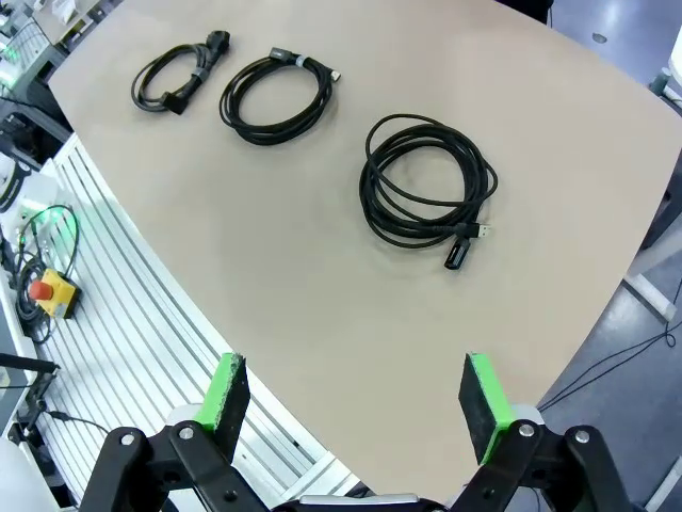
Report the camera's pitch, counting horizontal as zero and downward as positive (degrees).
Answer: 69°
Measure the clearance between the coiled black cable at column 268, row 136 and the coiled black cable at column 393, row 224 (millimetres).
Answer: 68 mm
